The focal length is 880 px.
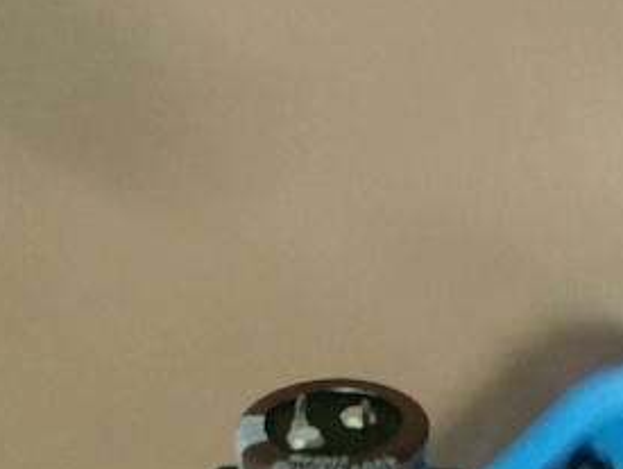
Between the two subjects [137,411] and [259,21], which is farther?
[137,411]

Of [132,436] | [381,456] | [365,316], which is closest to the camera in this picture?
[381,456]

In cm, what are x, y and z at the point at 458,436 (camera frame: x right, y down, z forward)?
(5.8, 7.9, 34.1)

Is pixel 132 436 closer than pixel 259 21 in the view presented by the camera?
No

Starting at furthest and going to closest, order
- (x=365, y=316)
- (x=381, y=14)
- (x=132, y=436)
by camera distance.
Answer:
1. (x=132, y=436)
2. (x=365, y=316)
3. (x=381, y=14)

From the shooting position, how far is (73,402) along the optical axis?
35.4 centimetres

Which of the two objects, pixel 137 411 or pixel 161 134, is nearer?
pixel 161 134

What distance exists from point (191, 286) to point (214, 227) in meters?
0.025

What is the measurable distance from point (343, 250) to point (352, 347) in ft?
0.127

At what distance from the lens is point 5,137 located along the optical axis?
1.083ft

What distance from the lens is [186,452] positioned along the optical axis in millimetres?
355

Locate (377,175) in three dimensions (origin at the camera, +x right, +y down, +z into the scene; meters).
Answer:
(0.024, -0.021, 0.319)

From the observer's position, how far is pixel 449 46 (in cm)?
30.4

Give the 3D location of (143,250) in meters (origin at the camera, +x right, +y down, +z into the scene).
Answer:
(-0.062, 0.006, 0.335)

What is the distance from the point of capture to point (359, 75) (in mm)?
311

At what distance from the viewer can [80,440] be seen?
14.09 inches

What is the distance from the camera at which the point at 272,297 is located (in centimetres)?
33.5

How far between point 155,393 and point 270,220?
84 mm

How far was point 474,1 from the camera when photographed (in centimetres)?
30.0

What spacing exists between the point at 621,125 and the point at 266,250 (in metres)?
0.137

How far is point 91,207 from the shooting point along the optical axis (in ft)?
1.093

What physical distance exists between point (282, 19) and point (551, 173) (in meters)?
0.111

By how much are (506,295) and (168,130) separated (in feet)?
0.453
